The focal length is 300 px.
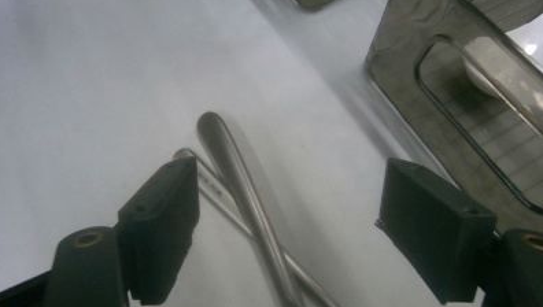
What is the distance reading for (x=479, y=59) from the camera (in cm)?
11.3

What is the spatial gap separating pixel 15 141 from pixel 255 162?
15.0cm

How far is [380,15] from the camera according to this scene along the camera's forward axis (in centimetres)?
20.7

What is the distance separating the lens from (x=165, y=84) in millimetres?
190

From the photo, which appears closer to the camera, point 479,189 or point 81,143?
point 479,189

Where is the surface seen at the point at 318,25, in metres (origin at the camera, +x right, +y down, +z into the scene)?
(0.032, -0.087, 0.205)

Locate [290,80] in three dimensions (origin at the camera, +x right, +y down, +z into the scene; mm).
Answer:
(12, -46, 190)

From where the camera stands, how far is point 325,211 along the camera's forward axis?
16.1 centimetres

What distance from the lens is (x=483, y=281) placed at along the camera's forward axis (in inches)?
2.71

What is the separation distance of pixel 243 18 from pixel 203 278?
0.170m

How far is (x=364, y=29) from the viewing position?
0.665 ft

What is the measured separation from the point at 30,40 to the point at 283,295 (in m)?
0.238

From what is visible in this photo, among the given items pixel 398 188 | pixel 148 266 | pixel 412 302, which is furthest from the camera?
pixel 412 302

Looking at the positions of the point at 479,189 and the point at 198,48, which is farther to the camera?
the point at 198,48

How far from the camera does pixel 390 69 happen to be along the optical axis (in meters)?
0.167

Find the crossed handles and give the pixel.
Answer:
[247, 198]

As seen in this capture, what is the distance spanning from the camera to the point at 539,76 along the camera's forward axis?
0.326 feet

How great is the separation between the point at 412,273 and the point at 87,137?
198 millimetres
